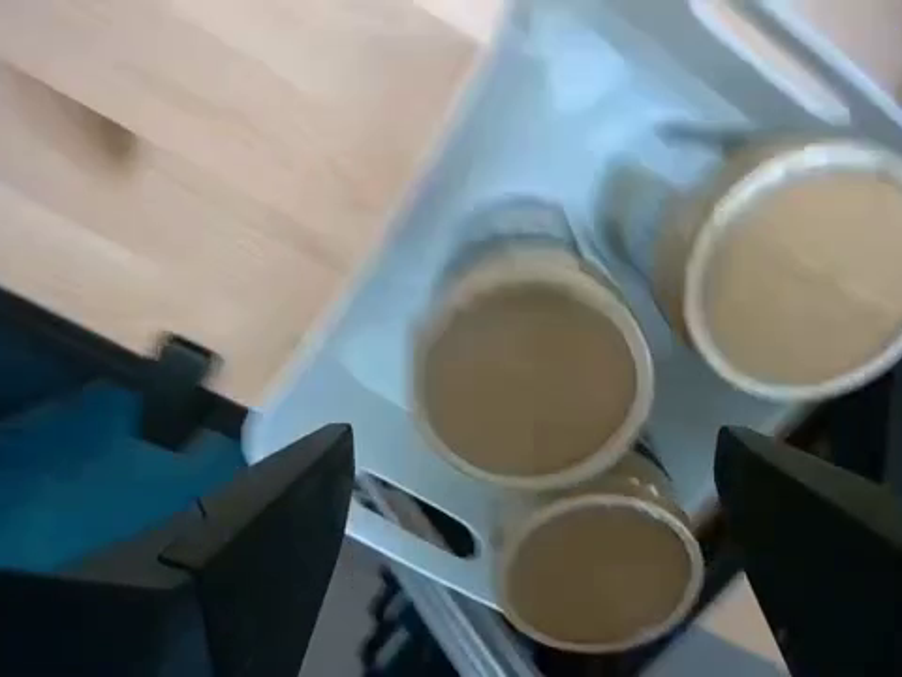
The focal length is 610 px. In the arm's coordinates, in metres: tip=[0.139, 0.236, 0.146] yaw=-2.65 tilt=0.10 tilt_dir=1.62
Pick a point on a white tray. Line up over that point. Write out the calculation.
White tray: at (617, 66)
Spot straight below the gripper: (530, 345)
Gap right in the picture ~ 0.033 m
Gap up in the picture ~ 0.057 m
Picture right, in the arm's axes = (cos(yaw), sin(yaw)) = (cos(-2.65), sin(-2.65)) = (-0.882, -0.472)
Picture up, in the arm's axes = (-sin(yaw), cos(yaw)) = (0.472, -0.882)
Move = gap right * picture right + gap up * picture up = 0.033 * (-0.882, -0.472) + 0.057 * (0.472, -0.882) = (-0.002, -0.066) m
Goal = tip + move = (0.139, 0.236) + (-0.002, -0.066) = (0.137, 0.170) m
Length of the move = sqrt((-0.002)**2 + (-0.066)**2) = 0.066 m
Lined up before moving (within 0.02 m)? 0.066 >= 0.02, so no
